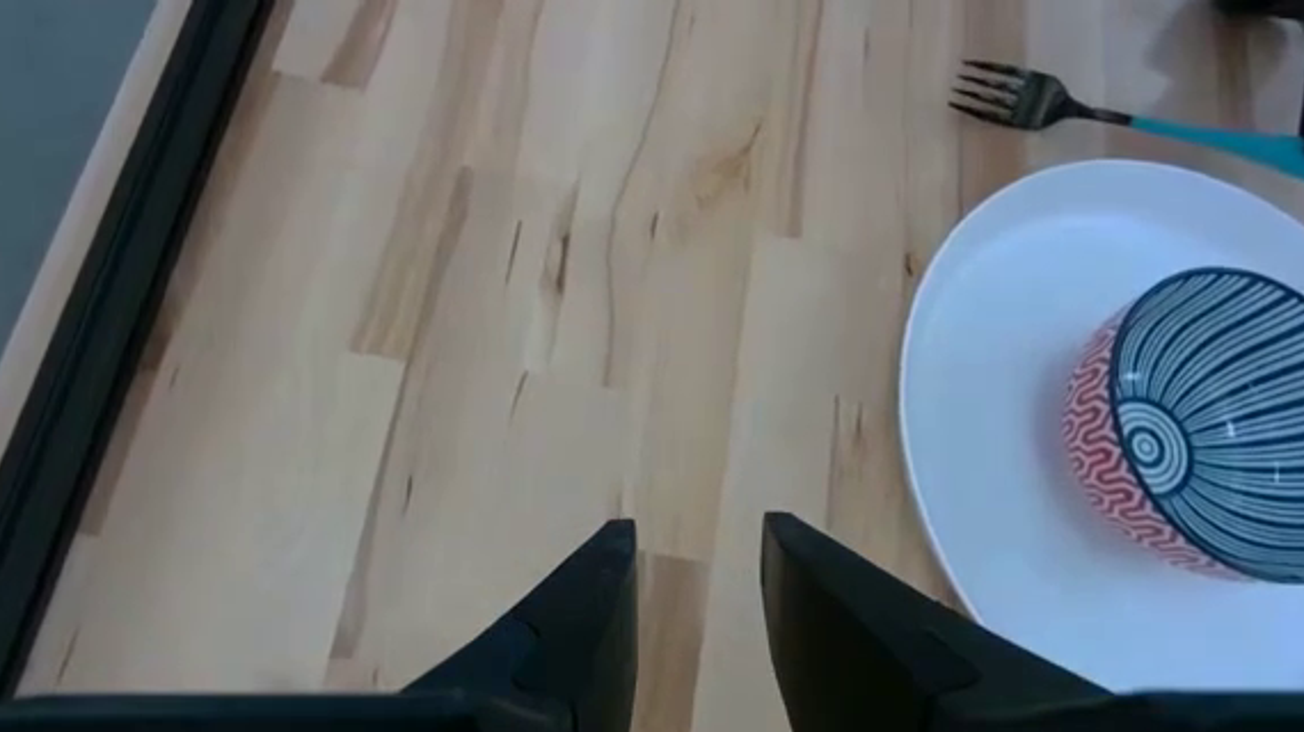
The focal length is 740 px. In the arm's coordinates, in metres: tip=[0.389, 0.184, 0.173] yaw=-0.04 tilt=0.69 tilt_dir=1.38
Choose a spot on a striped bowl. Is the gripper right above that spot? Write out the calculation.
Striped bowl: at (1206, 422)
Spot straight below the gripper: (600, 626)
Offset right in the image ≈ 0.263 m
Offset up in the image ≈ 0.085 m
Image right, in the arm's axes = (cos(yaw), sin(yaw)) = (cos(-0.04), sin(-0.04)) = (0.999, -0.040)
Image up, in the arm's axes = (-sin(yaw), cos(yaw)) = (0.040, 0.999)
Move = offset right × image right + offset up × image up = 0.263 × (0.999, -0.040) + 0.085 × (0.040, 0.999) = (0.266, 0.074) m
Target = tip + move = (0.389, 0.184) + (0.266, 0.074) = (0.655, 0.258) m
Distance to move = √(0.266² + 0.074²) = 0.276 m
Lined up (within 0.02 m)? 0.276 ≥ 0.02, so no
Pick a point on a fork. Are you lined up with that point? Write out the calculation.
Fork: at (1019, 99)
Spot straight below the gripper: (600, 626)
Offset right in the image ≈ 0.207 m
Offset up in the image ≈ 0.253 m
Image right, in the arm's axes = (cos(yaw), sin(yaw)) = (cos(-0.04), sin(-0.04)) = (0.999, -0.040)
Image up, in the arm's axes = (-sin(yaw), cos(yaw)) = (0.040, 0.999)
Move = offset right × image right + offset up × image up = 0.207 × (0.999, -0.040) + 0.253 × (0.040, 0.999) = (0.217, 0.244) m
Target = tip + move = (0.389, 0.184) + (0.217, 0.244) = (0.606, 0.428) m
Distance to move = √(0.217² + 0.244²) = 0.327 m
Lined up (within 0.02 m)? 0.327 ≥ 0.02, so no
